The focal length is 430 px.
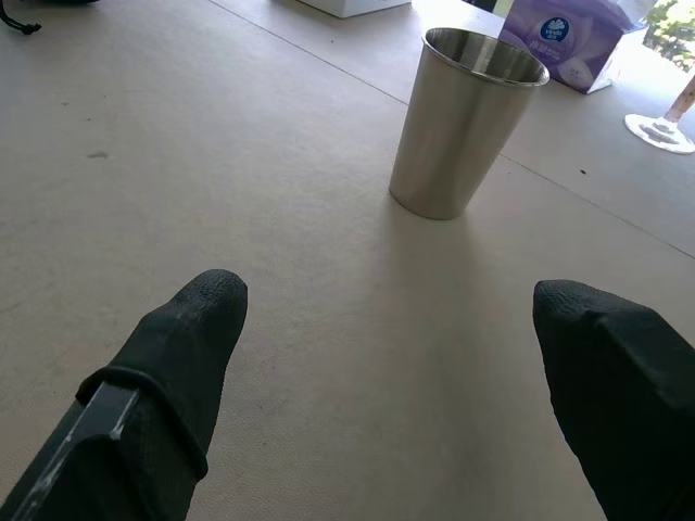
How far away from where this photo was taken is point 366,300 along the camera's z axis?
17.7 centimetres

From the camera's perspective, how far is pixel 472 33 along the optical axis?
218 mm

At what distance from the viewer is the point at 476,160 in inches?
8.27

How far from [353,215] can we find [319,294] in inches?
2.33

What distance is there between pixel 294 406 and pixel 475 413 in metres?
0.062

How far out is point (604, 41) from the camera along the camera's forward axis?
16.85 inches

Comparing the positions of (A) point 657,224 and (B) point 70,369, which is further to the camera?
(A) point 657,224

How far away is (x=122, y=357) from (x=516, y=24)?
1.775 feet

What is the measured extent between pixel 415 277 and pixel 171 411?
0.144 m

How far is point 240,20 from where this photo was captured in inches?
15.55

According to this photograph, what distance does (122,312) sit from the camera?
0.488ft

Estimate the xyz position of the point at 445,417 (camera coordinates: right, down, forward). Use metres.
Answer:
(0.035, 0.053, 0.144)

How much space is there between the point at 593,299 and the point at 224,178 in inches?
7.12

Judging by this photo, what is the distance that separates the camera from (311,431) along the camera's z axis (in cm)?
13.2

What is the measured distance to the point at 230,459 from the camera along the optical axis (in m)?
0.121

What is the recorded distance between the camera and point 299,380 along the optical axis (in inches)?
5.64

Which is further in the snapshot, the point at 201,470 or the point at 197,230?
the point at 197,230

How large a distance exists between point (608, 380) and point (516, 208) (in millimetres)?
202

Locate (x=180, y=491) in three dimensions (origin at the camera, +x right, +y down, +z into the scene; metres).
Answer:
(-0.025, 0.036, 0.066)

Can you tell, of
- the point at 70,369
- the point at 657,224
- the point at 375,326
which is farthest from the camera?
the point at 657,224

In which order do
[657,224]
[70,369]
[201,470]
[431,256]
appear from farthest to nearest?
[657,224], [431,256], [70,369], [201,470]

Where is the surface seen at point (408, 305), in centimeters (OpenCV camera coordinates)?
(2.8, 1.9, 18.0)

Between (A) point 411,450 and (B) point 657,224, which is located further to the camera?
(B) point 657,224
